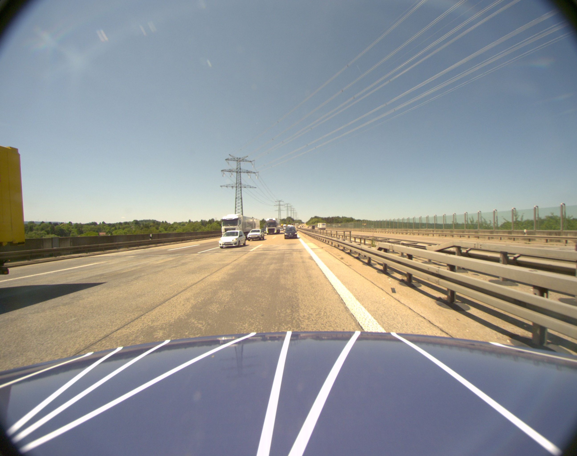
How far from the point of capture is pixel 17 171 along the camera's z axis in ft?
18.8

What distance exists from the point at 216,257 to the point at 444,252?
1081 centimetres

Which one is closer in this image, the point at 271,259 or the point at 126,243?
the point at 271,259

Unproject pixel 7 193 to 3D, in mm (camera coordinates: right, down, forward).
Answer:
(-7679, -1005, 5513)

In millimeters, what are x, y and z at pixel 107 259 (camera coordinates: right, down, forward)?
(-11717, 1892, 13015)

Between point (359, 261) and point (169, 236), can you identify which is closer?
point (359, 261)

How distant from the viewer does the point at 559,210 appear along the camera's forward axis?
18401 millimetres

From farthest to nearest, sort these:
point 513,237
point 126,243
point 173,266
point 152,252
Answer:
point 513,237, point 126,243, point 152,252, point 173,266

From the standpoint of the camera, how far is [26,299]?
545 cm

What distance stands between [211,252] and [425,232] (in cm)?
3563

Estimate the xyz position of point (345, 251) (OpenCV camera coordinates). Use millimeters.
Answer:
(3173, 1206, 11465)

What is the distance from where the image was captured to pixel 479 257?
19.7 feet

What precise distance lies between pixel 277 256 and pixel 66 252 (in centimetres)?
1434

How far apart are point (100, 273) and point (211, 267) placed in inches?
180

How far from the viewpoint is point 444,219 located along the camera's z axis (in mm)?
32411

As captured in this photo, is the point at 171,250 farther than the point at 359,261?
Yes

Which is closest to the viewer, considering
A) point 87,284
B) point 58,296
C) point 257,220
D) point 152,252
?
point 58,296

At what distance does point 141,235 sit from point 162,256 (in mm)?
10784

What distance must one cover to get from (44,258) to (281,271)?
1667 cm

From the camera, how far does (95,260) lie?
12702 millimetres

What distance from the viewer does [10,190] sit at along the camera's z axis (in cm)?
560

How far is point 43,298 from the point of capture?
17.9 feet

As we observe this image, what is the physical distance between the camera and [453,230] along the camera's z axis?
100 feet
